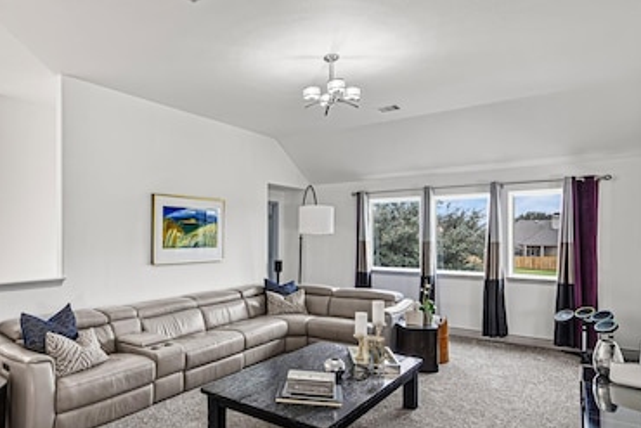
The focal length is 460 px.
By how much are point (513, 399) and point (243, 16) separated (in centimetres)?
385

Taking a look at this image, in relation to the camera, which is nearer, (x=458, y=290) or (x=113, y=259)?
(x=113, y=259)

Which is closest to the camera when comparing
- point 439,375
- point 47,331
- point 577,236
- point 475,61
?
point 47,331

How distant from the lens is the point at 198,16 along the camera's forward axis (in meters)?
3.08

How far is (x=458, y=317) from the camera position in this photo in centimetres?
696

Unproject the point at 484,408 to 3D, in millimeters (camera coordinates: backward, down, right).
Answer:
(-4002, 1610, 1297)

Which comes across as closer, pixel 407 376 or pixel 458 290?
pixel 407 376

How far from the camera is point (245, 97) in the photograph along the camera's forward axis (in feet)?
16.1

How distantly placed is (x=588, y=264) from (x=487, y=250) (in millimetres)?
1098

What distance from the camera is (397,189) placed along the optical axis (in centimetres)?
750

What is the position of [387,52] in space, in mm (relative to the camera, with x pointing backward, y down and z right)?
(-3823, -1270, 481)

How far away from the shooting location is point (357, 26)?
333cm

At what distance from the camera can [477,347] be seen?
6.23m

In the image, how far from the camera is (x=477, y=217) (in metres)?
7.07

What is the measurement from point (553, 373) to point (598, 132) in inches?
107

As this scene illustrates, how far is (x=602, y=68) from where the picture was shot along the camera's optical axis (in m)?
4.41

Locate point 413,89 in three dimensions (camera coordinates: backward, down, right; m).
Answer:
(-4.75, -1.21, 0.85)

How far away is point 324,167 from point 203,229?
2.73 meters

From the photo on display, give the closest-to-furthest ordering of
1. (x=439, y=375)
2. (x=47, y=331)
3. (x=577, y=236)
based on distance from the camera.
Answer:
(x=47, y=331) < (x=439, y=375) < (x=577, y=236)

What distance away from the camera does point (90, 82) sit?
4126 mm

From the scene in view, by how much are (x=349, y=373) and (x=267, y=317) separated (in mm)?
2364

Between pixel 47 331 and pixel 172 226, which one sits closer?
pixel 47 331

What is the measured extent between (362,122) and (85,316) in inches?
159
